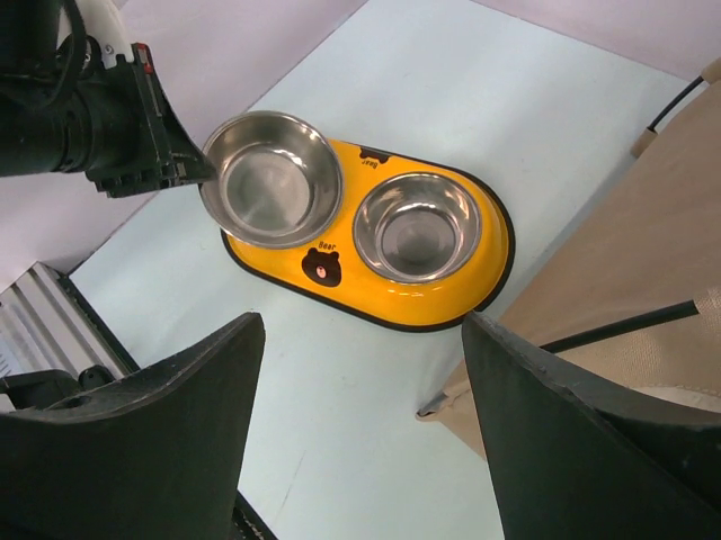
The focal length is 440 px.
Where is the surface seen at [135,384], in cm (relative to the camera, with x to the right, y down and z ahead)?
(-4.6, 2.2, 8.7)

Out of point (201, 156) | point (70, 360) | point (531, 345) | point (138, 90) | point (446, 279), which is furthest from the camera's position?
point (70, 360)

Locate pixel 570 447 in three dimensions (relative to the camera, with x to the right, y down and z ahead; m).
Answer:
(0.034, 0.029, 0.072)

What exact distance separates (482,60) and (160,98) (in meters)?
0.467

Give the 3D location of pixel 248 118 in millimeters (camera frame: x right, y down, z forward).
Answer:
(-120, -158, 448)

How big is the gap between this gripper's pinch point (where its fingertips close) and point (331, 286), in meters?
0.345

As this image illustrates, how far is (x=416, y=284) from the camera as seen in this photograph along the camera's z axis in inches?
17.85

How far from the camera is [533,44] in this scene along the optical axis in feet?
2.012

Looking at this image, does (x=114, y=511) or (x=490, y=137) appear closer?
(x=114, y=511)

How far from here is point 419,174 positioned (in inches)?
19.91

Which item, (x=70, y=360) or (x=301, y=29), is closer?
(x=70, y=360)

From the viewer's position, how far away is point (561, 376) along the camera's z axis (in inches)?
3.50

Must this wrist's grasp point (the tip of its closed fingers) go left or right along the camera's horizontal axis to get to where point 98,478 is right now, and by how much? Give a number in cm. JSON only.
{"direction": "left", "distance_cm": 3.5}

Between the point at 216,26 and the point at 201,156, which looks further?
the point at 216,26

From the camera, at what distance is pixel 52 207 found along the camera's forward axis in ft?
1.972

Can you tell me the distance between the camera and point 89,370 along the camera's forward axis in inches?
20.45

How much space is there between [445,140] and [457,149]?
0.89 inches

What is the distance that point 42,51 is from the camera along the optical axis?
0.745 feet

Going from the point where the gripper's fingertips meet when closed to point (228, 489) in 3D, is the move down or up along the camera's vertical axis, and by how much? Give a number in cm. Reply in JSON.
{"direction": "down", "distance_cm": 3.9}

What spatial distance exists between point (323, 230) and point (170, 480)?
0.398 meters

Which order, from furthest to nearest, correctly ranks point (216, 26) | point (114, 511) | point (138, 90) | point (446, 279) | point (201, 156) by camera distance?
1. point (216, 26)
2. point (446, 279)
3. point (201, 156)
4. point (138, 90)
5. point (114, 511)

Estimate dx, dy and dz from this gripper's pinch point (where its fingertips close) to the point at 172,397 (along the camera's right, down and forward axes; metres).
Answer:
(-0.034, 0.006, -0.068)

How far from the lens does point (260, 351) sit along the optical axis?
0.147 m

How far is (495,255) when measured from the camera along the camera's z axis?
468mm

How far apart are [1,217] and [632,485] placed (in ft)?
2.369

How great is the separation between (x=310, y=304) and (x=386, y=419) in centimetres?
15.7

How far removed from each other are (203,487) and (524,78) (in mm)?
638
